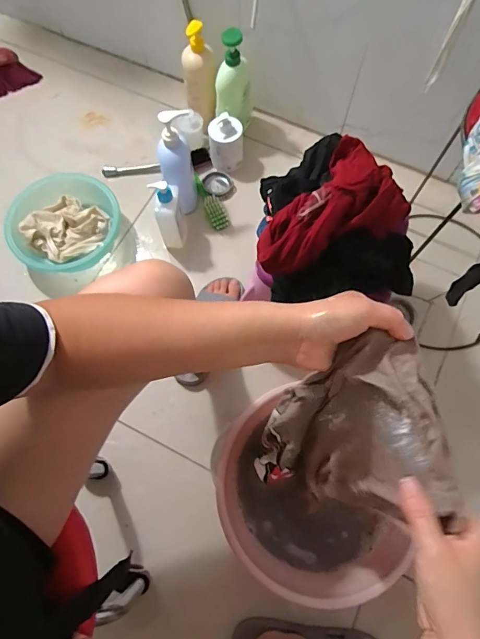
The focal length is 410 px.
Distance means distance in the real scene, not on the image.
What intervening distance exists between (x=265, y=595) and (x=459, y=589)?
59.7 cm

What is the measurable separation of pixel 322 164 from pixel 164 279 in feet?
1.166

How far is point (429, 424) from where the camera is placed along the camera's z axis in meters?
0.348

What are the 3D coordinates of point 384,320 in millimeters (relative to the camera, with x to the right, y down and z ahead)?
(124, 1, 351)

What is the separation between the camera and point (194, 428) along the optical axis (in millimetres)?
909

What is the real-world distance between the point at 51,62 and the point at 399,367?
1.463m

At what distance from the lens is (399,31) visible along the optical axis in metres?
0.888

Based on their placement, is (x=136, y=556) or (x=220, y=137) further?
(x=220, y=137)

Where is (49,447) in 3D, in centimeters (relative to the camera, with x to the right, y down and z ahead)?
(-21.9, 14.8, 47.1)

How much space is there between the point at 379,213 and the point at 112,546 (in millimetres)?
772

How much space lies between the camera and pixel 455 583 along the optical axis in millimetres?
307

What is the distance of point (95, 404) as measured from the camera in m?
0.494

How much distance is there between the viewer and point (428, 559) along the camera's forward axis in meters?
0.318

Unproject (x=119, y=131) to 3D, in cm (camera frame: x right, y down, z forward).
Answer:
(-34.1, -53.2, 115.6)

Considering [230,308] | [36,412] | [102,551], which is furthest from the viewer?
[102,551]

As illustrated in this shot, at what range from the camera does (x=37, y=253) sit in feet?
3.274

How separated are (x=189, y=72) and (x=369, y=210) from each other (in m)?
0.735

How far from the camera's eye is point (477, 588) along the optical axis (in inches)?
11.94

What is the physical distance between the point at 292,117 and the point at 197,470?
37.87 inches

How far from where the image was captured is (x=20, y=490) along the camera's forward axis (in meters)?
0.456

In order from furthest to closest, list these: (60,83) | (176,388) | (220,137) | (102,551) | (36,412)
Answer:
1. (60,83)
2. (220,137)
3. (176,388)
4. (102,551)
5. (36,412)

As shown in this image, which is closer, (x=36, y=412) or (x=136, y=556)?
(x=36, y=412)
